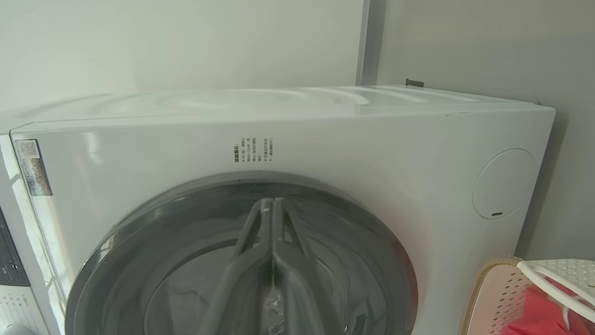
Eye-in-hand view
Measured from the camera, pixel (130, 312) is 15.4 in away.
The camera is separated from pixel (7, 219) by 14.7 in.
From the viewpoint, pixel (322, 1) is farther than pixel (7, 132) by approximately 23.0 in.
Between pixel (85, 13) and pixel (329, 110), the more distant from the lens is pixel (85, 13).
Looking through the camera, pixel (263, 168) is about 15.4 in away.
